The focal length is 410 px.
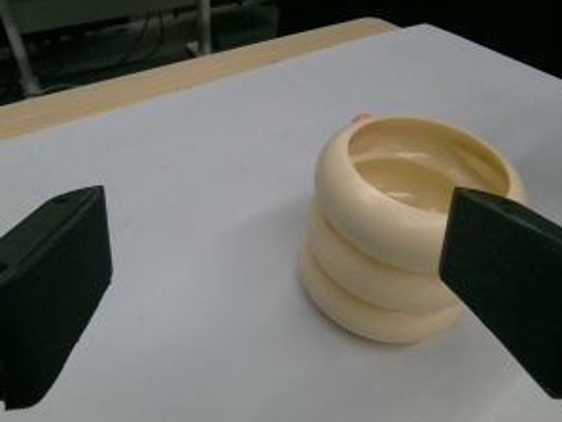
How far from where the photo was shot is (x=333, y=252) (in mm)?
214

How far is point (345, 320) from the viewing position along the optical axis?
235mm

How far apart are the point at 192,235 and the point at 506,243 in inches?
9.05

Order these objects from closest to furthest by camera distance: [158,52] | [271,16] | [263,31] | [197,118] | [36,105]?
[197,118]
[36,105]
[158,52]
[263,31]
[271,16]

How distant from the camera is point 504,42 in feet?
3.444

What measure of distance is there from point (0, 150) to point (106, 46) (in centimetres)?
173.5

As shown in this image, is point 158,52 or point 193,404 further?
point 158,52

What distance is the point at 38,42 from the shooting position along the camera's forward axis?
1.723 metres

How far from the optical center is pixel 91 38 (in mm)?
1852

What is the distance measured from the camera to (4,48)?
56.42 inches

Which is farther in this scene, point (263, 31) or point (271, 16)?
point (271, 16)

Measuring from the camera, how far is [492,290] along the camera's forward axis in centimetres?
8.9

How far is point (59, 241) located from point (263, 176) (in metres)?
0.270

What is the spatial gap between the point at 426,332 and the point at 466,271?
15.1 centimetres

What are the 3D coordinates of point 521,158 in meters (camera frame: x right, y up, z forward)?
(0.221, 0.049, 0.394)

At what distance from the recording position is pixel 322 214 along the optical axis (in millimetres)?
219

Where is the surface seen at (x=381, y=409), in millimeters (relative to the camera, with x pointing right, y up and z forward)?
(52, -103, 219)
